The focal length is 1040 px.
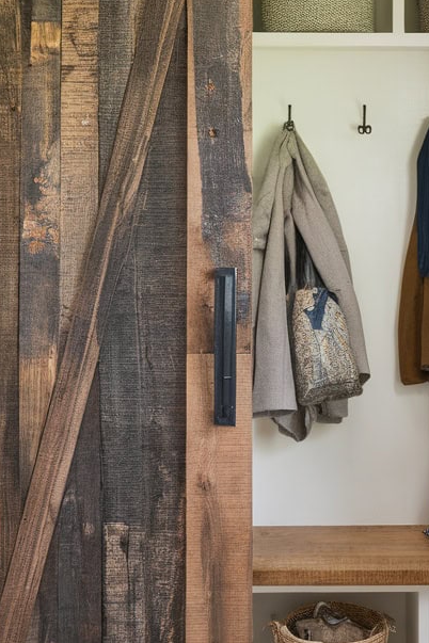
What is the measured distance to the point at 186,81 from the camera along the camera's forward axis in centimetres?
252

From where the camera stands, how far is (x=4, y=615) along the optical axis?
2.60 m

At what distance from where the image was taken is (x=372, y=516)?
10.3ft

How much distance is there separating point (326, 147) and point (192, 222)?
759mm

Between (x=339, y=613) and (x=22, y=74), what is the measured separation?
1707mm

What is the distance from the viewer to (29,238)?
2.56 metres

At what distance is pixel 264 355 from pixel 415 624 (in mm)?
832

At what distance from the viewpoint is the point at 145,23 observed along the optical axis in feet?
8.24

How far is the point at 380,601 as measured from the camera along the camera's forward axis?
3.14m

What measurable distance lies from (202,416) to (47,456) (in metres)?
0.38

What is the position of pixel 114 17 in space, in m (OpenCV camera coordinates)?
(-0.24, -0.74, 2.52)

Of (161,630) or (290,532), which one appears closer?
(161,630)

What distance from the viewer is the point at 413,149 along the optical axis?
309cm

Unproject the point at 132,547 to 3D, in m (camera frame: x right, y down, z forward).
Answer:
(-0.20, 0.55, 2.57)

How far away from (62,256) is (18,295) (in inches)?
5.6

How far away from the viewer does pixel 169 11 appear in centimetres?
251

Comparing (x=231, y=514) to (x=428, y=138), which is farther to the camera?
(x=428, y=138)

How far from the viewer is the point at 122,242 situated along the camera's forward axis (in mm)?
2535

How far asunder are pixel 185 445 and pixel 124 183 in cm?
65

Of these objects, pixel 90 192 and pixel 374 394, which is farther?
pixel 374 394

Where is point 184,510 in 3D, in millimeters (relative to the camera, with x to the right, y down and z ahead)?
(-72, 455, 2556)
